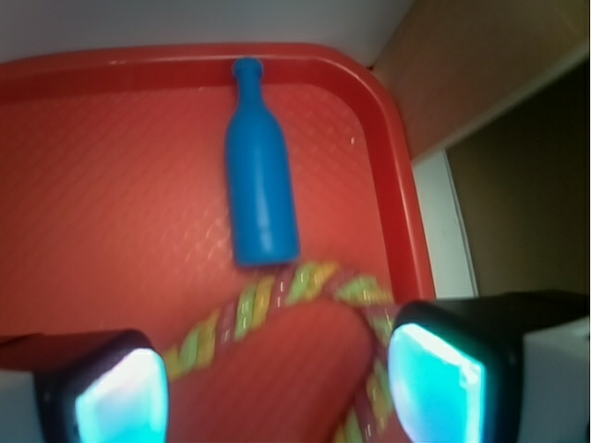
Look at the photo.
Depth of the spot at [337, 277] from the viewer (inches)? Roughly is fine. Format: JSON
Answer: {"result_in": 6}
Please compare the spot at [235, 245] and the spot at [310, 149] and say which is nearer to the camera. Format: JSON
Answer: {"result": "spot at [235, 245]"}
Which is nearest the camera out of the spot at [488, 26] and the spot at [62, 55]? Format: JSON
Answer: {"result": "spot at [488, 26]"}
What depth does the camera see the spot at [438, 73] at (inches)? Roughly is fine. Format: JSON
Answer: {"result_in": 6}
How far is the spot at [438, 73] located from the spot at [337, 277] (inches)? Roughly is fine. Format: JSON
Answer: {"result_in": 4}
